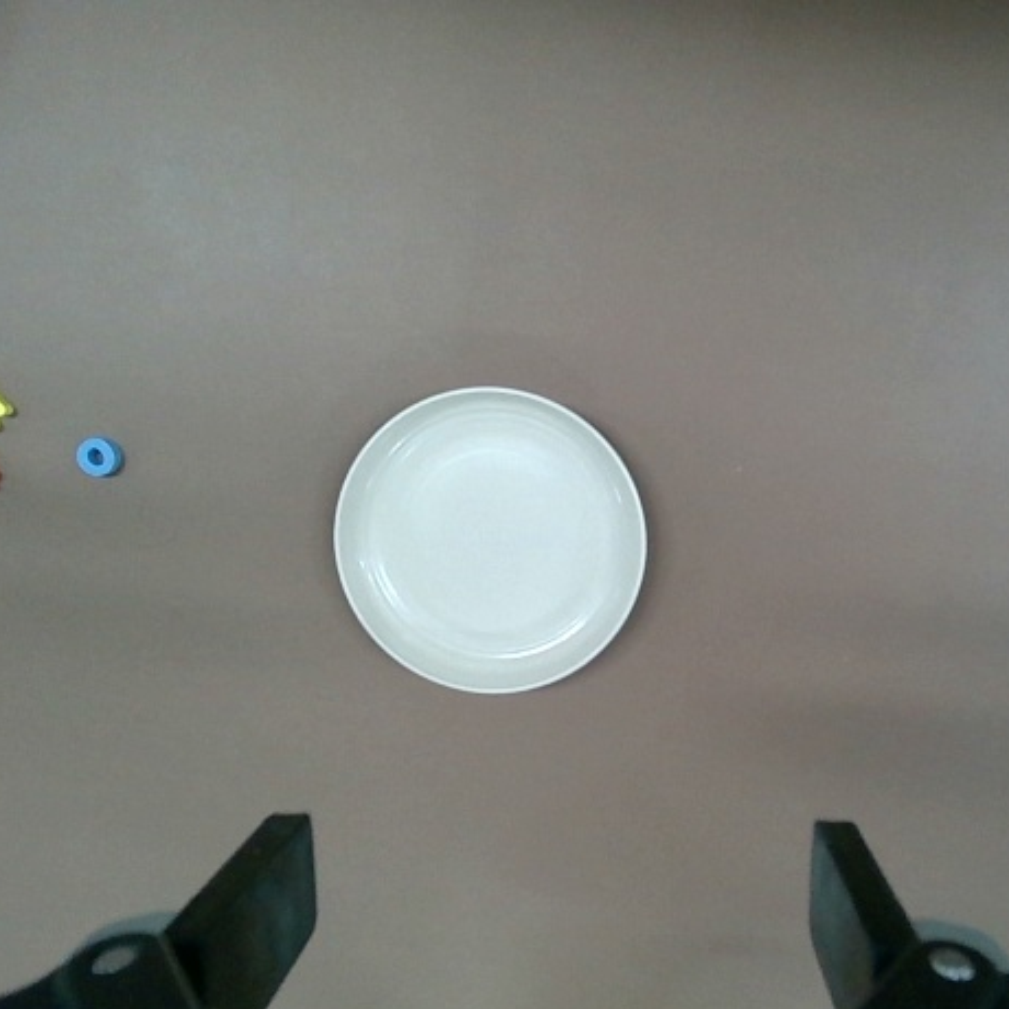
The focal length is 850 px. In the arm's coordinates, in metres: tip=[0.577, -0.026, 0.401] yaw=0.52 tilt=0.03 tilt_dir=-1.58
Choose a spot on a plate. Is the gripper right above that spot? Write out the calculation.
Plate: pixel (492, 516)
Going straight down, the gripper lands at: (613, 536)
Error right in the image ≈ -0.079 m
Error up in the image ≈ 0.013 m
Image right, in the arm's axes = (cos(yaw), sin(yaw)) = (cos(0.52), sin(0.52)) = (0.868, 0.497)
Image up, in the arm's axes = (-sin(yaw), cos(yaw)) = (-0.497, 0.868)
Move = error right × image right + error up × image up = -0.079 × (0.868, 0.497) + 0.013 × (-0.497, 0.868) = (-0.075, -0.028) m
New position = tip + move = (0.577, -0.026) + (-0.075, -0.028) = (0.502, -0.054) m
Distance to move = √((-0.075)² + (-0.028)²) = 0.080 m
Lined up (within 0.02 m)? 0.080 ≥ 0.02, so no
